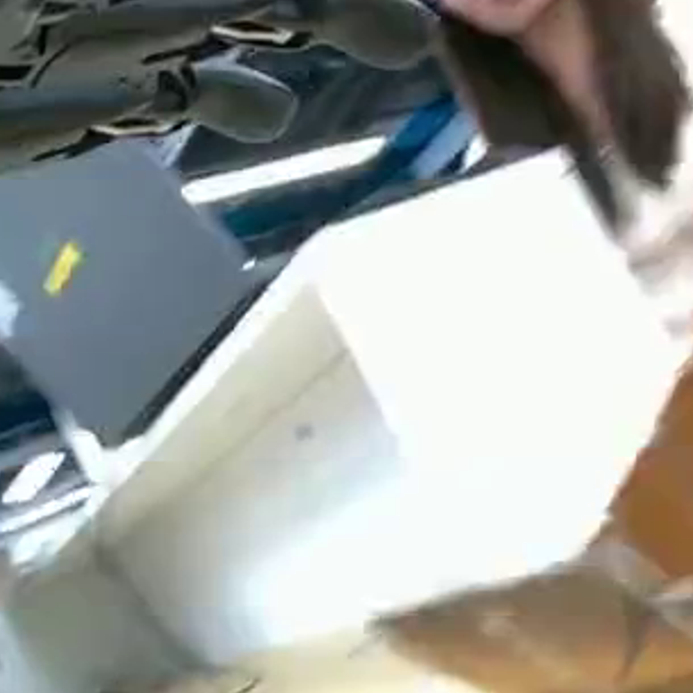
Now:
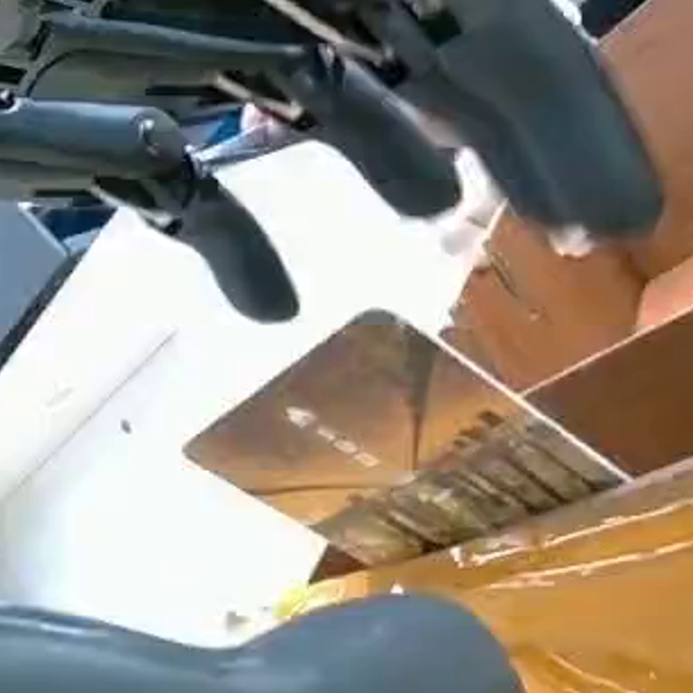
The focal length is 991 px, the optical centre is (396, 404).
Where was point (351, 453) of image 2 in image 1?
[554, 664]
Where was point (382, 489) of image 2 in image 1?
out of view
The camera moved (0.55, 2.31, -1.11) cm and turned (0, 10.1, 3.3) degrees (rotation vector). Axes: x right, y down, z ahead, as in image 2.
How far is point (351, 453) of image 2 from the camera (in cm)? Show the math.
Match in image 1: (554, 664)
Lens distortion: small
With the camera's turn undone = (554, 664) rotated by (0, -10.1, -3.3) degrees = (393, 656)
Shift in y = 656 - 453 = 203 px
Pixels from centre = 656 - 404 = 252 px
Depth = (focal length × move down - pixels from centre × move ahead) / shift = (991 × 2.31 - 252 × (-1.11)) / 203 = (2289.21 - (-279.72)) / 203 = 2568.93 / 203 = 12.7 cm
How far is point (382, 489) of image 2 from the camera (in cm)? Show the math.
Match in image 1: out of view, so can't triangulate
Depth by eye ≈ 13.0 cm
